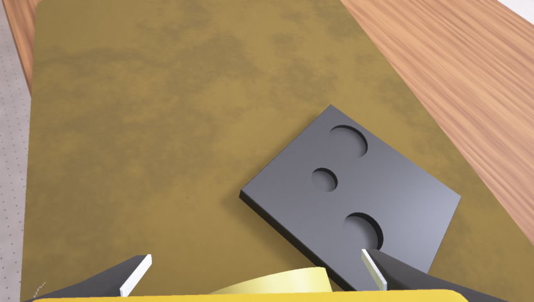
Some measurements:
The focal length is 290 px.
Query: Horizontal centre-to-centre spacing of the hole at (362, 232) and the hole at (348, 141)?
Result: roughly 75 millimeters
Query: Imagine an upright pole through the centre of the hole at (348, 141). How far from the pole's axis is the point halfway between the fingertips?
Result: roughly 125 millimeters
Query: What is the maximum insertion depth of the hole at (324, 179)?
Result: roughly 5 millimeters
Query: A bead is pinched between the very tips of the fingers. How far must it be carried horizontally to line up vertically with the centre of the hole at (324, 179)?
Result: roughly 81 millimeters
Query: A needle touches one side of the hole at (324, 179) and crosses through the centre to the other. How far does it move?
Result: roughly 20 millimeters
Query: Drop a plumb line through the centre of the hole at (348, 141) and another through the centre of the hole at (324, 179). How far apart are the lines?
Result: roughly 44 millimeters
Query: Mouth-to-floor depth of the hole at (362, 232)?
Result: roughly 8 millimeters
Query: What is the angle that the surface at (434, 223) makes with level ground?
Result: roughly 0 deg
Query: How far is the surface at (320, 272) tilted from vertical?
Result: roughly 44 deg
